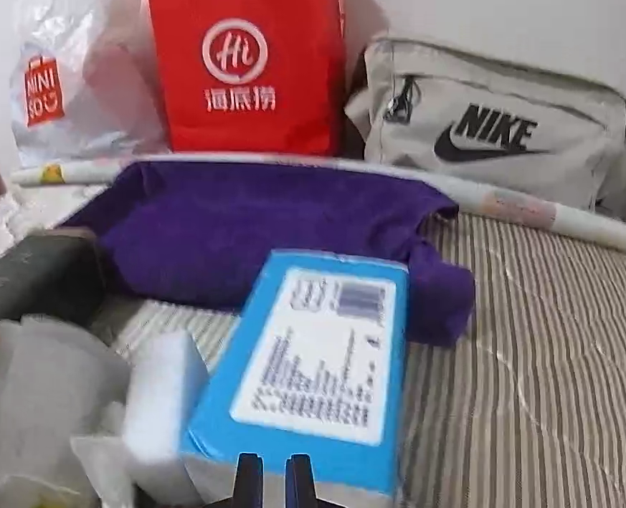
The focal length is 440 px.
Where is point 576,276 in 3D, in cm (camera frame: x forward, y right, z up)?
(38.7, 26.3, -0.8)

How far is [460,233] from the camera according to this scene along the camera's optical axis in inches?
17.21

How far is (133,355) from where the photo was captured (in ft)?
0.935

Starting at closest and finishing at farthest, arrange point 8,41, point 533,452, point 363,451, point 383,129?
point 363,451 < point 533,452 < point 383,129 < point 8,41

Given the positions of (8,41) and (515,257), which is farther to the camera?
(8,41)

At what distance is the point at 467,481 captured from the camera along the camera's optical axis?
207mm

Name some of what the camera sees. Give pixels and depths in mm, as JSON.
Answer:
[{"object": "blue tissue pack", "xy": [307, 362], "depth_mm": 200}, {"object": "paper roll", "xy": [551, 208], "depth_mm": 439}, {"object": "gloves", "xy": [27, 398], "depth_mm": 163}]

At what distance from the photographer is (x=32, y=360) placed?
0.181 meters

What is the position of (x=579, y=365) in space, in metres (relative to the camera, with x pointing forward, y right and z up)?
(0.283, 0.203, -0.072)

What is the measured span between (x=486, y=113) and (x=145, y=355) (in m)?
0.431

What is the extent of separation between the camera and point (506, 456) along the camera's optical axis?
0.219 metres

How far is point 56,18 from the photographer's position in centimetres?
47.9

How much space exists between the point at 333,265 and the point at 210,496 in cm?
15.1

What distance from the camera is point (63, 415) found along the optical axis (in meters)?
0.169

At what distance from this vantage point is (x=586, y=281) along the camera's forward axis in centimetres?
38.0

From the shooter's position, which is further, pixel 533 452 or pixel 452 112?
pixel 452 112

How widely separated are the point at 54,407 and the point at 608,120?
0.594 metres

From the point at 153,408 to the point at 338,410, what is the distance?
0.085m
